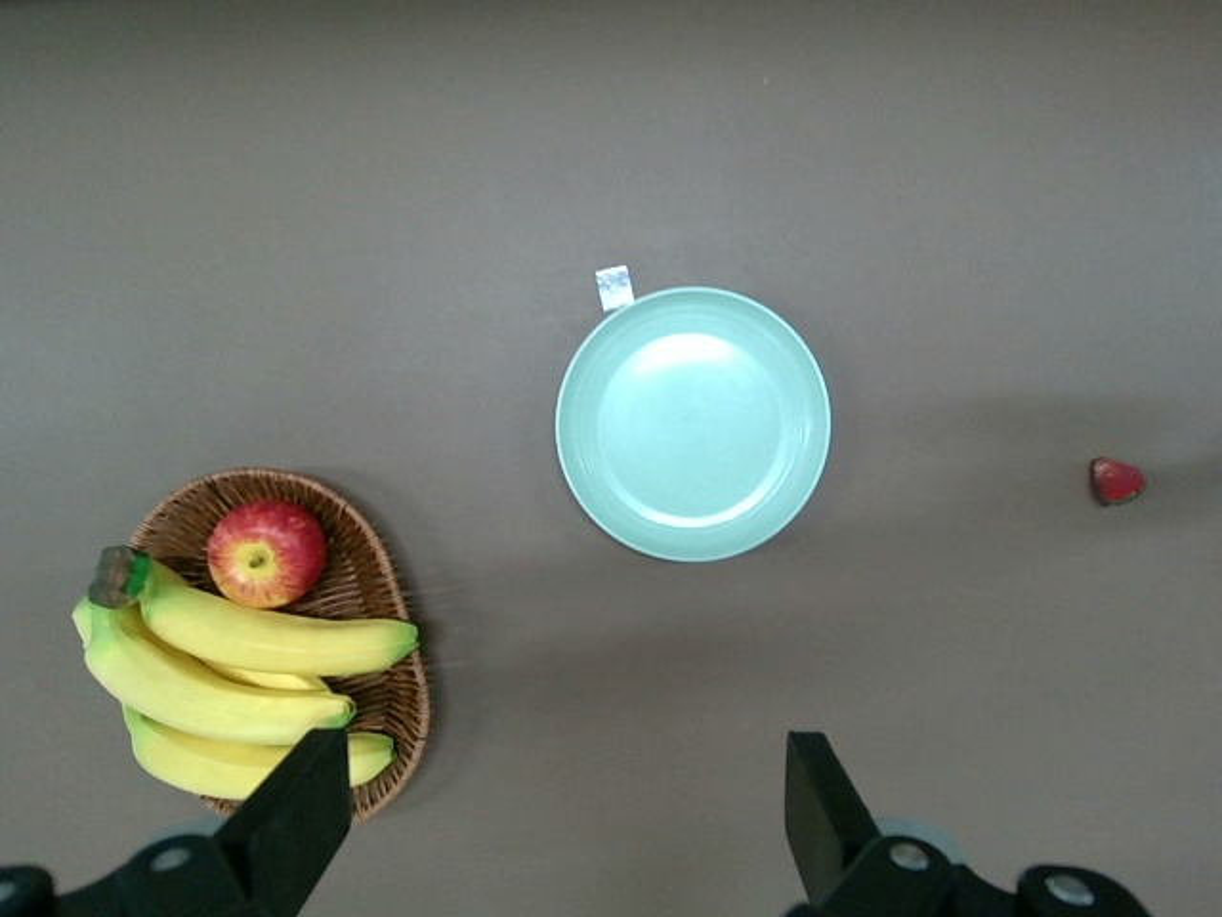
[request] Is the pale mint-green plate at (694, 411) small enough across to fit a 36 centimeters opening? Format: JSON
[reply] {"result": true}
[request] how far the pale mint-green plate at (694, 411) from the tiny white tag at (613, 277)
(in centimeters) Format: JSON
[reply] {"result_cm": 11.5}
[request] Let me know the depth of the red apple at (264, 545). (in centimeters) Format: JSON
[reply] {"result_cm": 49.0}
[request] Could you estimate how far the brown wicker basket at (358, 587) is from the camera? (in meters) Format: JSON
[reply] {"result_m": 0.550}
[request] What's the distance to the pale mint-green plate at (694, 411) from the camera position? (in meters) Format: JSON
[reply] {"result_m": 0.548}
